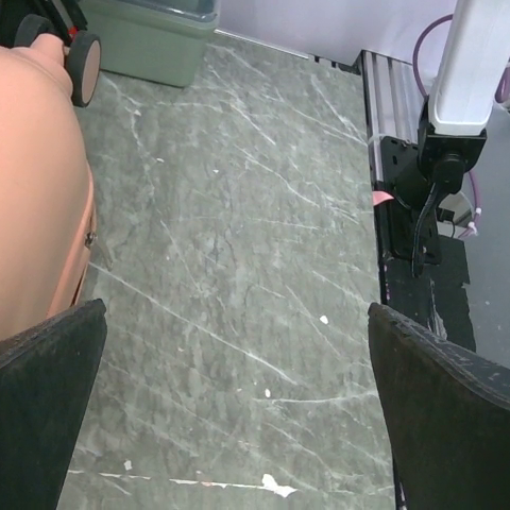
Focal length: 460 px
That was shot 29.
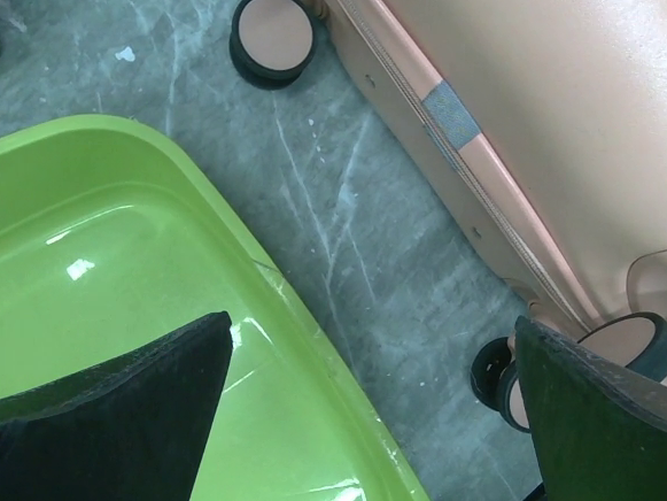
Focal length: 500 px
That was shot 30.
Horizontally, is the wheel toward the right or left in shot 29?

left

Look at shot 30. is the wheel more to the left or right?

right

